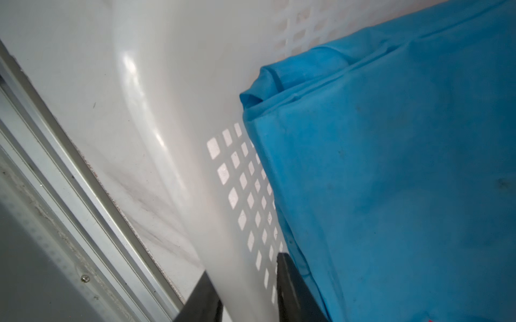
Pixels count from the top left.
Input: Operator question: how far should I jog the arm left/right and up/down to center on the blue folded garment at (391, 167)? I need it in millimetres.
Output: 99 mm to the right; 27 mm up
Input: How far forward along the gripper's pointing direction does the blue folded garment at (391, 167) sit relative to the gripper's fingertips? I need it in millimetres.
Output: 51 mm
